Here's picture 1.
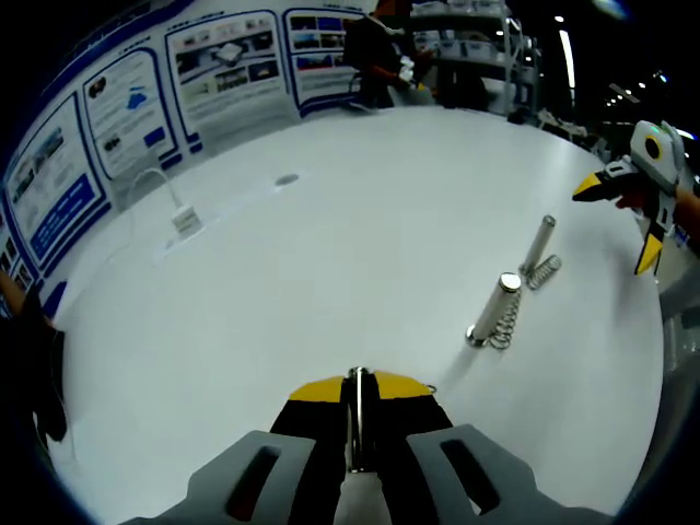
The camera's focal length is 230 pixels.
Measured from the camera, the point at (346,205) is 0.27 m away.
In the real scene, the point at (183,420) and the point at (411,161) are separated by 0.45 m, point to point.
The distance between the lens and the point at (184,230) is 0.25 m.
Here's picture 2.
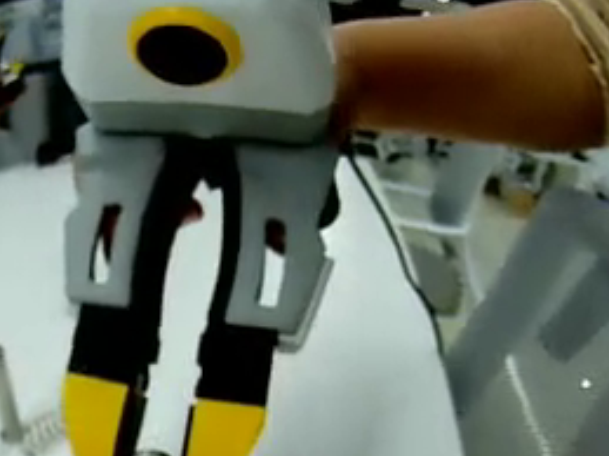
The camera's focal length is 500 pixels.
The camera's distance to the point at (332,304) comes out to 0.46 m.
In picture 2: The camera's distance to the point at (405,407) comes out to 0.30 m.
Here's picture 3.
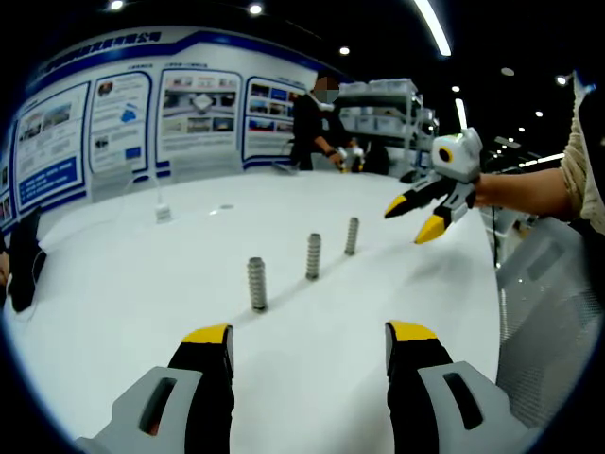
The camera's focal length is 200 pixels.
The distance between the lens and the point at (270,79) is 1.95 m.
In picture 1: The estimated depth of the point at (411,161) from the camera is 0.36 m.
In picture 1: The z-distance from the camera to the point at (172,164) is 1.27 m.
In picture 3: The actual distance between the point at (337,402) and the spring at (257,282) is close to 0.12 m.
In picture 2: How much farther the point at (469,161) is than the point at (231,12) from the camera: 1.15 m.
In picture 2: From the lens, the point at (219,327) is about 0.14 m away.
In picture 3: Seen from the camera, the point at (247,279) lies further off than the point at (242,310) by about 0.05 m.
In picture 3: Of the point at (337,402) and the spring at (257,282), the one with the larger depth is the spring at (257,282).
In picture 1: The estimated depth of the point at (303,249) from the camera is 0.22 m.
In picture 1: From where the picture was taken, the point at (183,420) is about 0.10 m away.
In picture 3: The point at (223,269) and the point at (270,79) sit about 2.59 m from each other.
